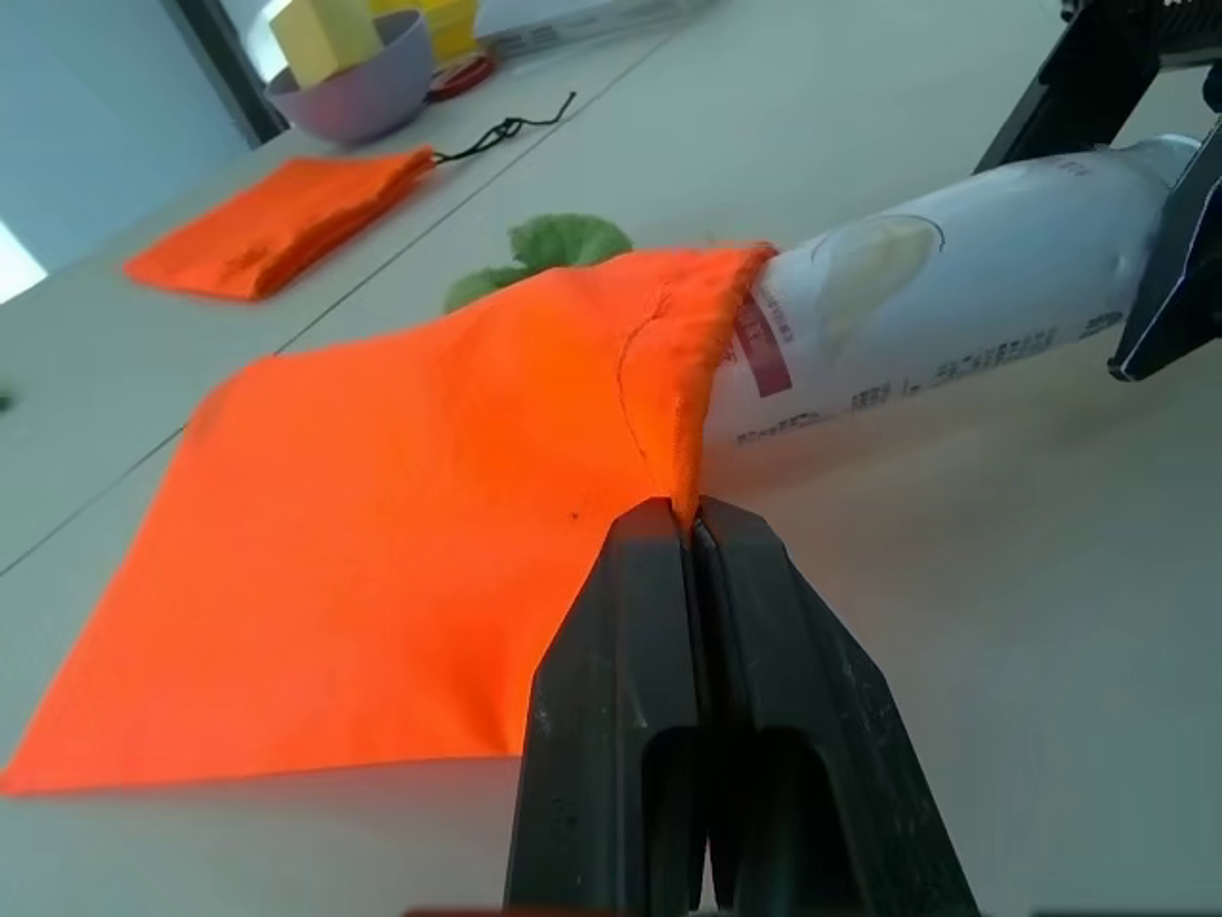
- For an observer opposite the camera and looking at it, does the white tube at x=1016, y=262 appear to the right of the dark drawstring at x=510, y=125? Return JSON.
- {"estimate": "no"}
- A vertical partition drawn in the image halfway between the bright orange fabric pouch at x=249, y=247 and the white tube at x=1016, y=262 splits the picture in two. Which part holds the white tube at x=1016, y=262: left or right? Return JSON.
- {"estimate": "right"}
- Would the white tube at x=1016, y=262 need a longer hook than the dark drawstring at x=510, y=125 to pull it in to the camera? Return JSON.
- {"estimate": "no"}
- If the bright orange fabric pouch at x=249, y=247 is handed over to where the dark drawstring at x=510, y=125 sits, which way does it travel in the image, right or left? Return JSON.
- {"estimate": "right"}
